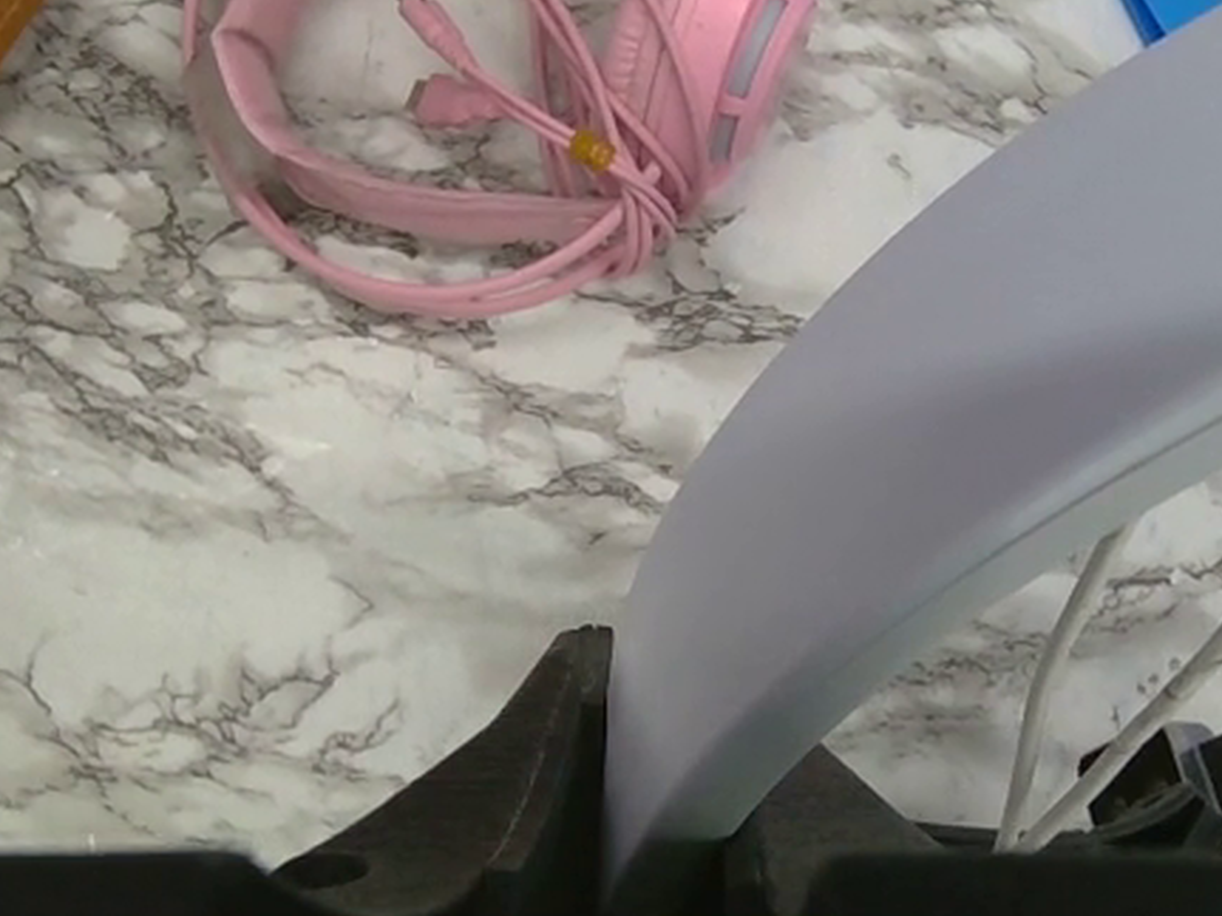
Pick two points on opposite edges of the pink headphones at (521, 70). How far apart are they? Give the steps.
Physical size: about 18.8 cm
Edge pixels: (188, 70), (783, 70)
Size in pixels = 783 - 188 = 595 px
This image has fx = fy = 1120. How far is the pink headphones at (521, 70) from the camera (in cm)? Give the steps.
Depth = focal length * physical size / size in pixels = 1120 * 18.8 / 595 = 35.4 cm
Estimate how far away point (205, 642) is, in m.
0.376
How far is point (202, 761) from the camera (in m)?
0.374
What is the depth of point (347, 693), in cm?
38.7
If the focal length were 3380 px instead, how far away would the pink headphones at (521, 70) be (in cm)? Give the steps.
Depth = focal length * physical size / size in pixels = 3380 * 18.8 / 595 = 106.8 cm
